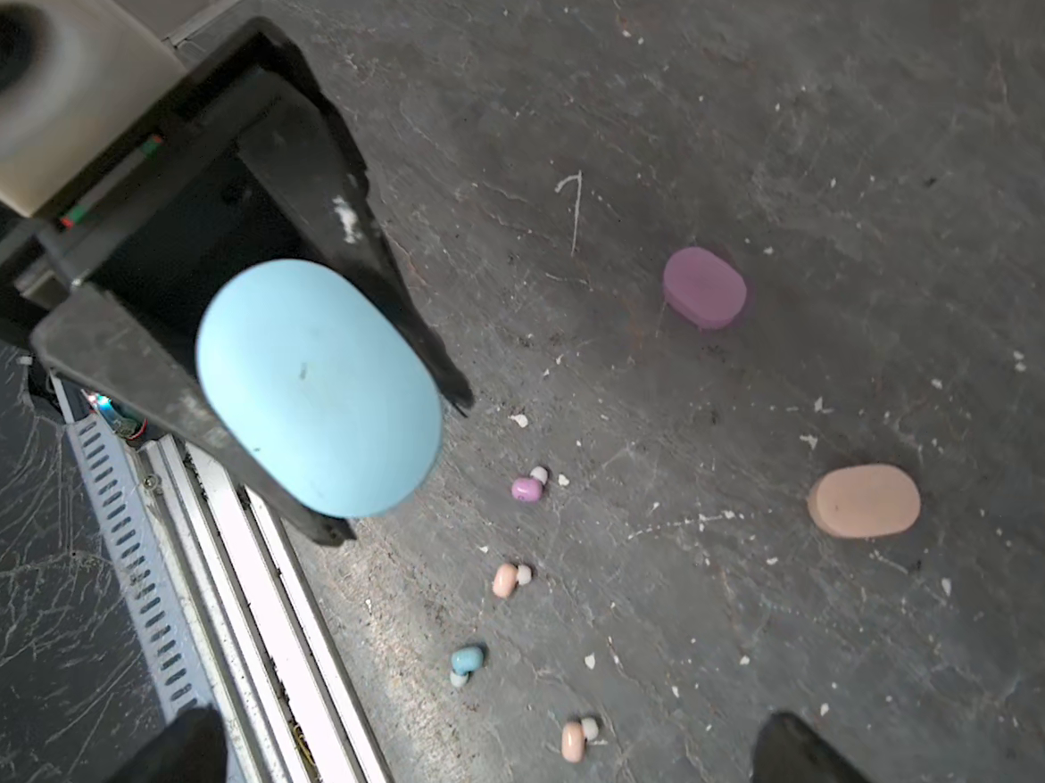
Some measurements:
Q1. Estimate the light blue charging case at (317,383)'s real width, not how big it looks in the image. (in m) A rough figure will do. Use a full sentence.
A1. The real-world width of the light blue charging case at (317,383) is close to 0.04 meters.

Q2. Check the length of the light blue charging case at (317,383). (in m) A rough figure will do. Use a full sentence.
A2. The estimate for the length of the light blue charging case at (317,383) is 0.06 meters.

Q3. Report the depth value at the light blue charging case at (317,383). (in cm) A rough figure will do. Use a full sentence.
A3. From the viewpoint of this photo, the light blue charging case at (317,383) is 13 centimeters away.

